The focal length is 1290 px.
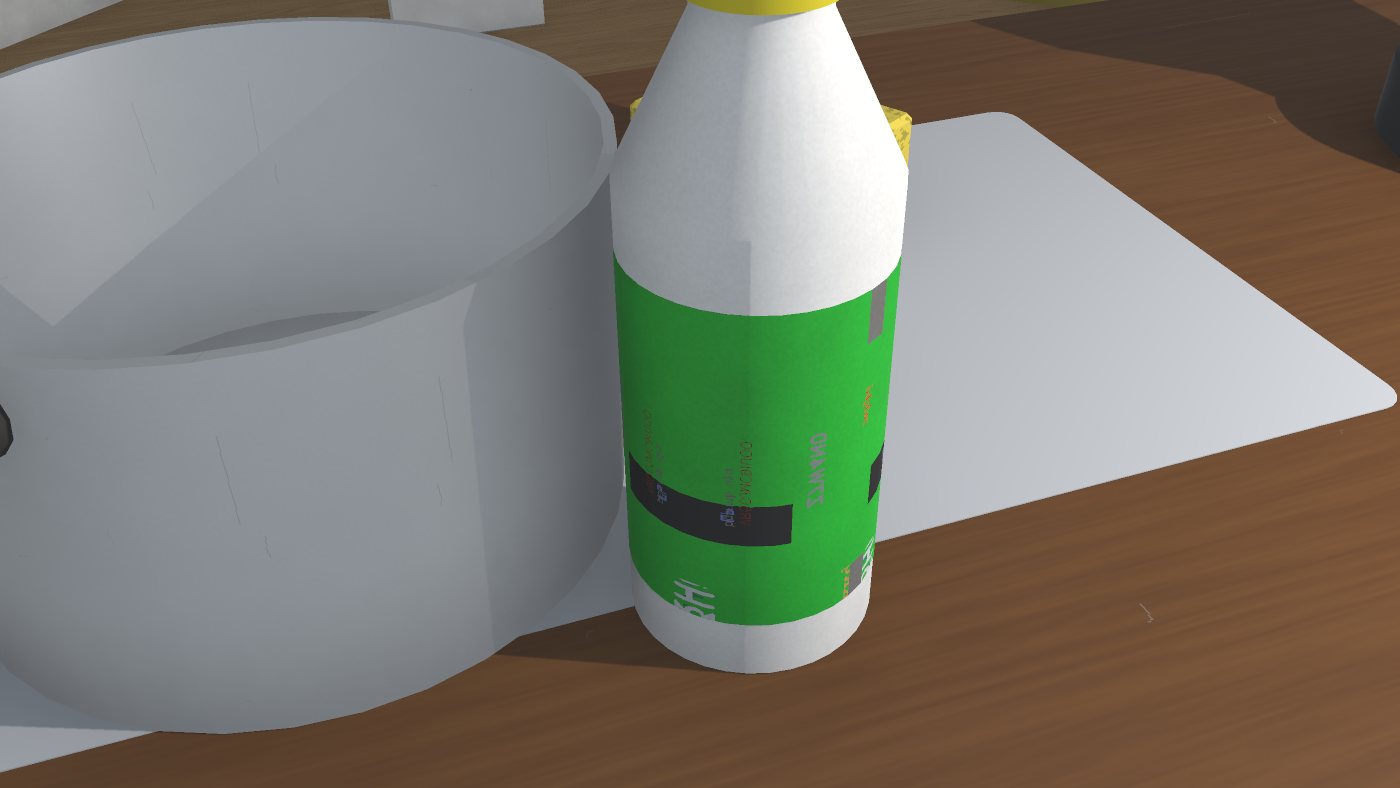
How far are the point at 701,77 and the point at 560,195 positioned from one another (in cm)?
12.7

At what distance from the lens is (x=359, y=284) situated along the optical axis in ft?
1.30

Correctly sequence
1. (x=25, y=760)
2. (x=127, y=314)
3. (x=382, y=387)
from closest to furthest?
(x=382, y=387), (x=25, y=760), (x=127, y=314)

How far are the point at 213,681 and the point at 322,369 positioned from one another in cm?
8.0

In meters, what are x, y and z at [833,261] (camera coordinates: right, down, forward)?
(0.024, -0.023, 0.228)

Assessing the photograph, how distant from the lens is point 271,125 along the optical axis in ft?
1.20

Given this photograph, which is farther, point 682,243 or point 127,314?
point 127,314

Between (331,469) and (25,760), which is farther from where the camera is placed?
(25,760)

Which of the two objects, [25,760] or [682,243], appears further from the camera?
[25,760]

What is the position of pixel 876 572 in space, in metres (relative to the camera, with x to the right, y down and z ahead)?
(0.042, 0.043, 0.312)

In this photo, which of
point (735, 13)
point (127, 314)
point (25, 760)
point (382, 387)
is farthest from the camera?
point (127, 314)

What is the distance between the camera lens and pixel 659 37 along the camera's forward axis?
290.8cm

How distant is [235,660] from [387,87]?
171 millimetres

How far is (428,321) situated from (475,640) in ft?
0.28

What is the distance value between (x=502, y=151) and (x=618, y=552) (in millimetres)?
117

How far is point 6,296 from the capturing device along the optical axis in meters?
0.34

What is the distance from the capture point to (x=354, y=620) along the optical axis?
0.860 ft

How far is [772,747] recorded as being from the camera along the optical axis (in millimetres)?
269

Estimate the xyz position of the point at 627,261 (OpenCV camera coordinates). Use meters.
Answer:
(-0.014, -0.025, 0.241)

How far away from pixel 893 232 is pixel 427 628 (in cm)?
12.7

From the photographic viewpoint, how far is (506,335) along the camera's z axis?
0.25 m

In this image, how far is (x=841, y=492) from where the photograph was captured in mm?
262

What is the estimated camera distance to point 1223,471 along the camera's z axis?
0.34 meters
